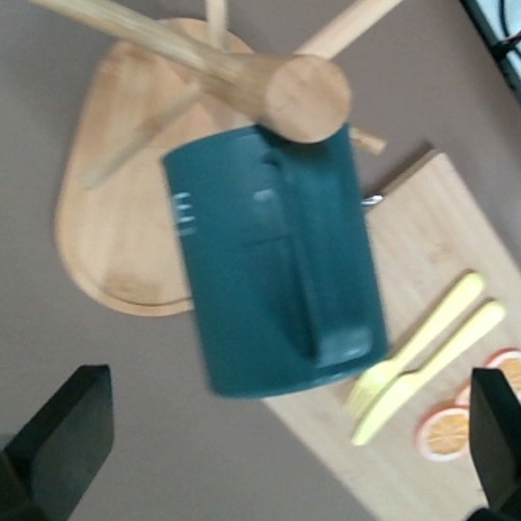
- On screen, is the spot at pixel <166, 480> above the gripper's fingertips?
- No
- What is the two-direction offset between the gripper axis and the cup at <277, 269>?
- Left: 0.3 inches; up: 1.0 inches
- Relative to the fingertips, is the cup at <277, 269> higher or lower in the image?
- Higher
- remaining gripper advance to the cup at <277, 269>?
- 1.8 inches
